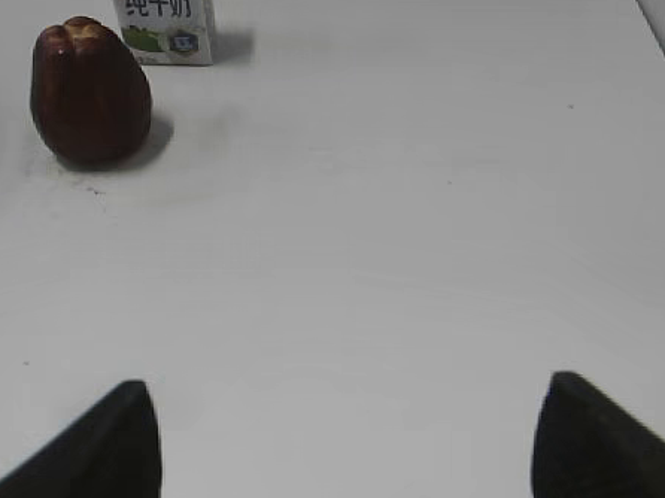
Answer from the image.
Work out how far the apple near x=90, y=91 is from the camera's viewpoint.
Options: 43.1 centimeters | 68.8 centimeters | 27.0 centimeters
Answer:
43.1 centimeters
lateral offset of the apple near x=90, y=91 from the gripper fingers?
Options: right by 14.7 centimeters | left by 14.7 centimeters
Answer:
left by 14.7 centimeters
